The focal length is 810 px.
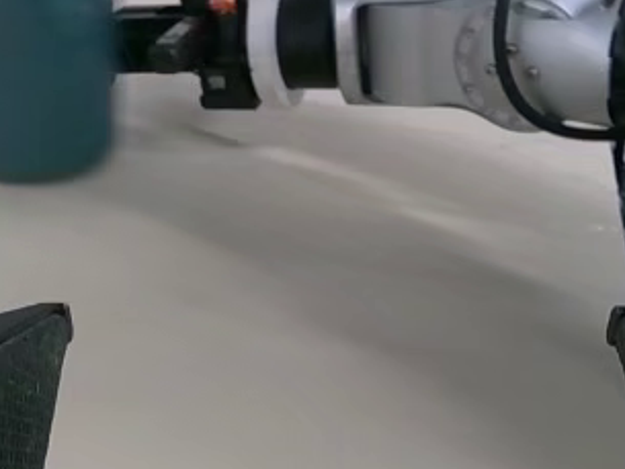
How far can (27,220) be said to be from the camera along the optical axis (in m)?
0.322

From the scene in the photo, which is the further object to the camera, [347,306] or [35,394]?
[347,306]

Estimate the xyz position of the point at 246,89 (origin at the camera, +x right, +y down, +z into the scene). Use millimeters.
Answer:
(-31, -67, 379)

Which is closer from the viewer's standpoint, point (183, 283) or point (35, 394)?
point (35, 394)

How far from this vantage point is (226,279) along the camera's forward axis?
306 millimetres

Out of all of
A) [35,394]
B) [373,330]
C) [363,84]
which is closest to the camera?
[35,394]

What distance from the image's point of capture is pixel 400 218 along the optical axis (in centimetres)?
36.7

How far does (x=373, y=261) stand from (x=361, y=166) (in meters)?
0.088

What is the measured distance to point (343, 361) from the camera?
27.3cm

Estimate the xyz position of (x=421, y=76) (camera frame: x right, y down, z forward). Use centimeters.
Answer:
(4.5, -6.6, 34.8)

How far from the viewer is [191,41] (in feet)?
1.169

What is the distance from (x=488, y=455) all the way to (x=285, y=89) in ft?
0.639

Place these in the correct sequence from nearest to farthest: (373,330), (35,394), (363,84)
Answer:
(35,394) → (373,330) → (363,84)

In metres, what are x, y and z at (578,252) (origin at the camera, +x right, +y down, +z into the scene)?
(0.118, 0.008, 0.365)

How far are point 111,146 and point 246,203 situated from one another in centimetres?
7.4

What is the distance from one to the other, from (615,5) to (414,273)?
0.124m

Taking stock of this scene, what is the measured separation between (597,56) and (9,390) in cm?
27.4

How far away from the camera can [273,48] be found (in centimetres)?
35.8

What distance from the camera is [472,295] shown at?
0.321 metres

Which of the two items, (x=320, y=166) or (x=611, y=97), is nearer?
(x=611, y=97)

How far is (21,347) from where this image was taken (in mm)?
84

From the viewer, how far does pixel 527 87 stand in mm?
320

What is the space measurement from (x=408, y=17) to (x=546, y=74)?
62 mm
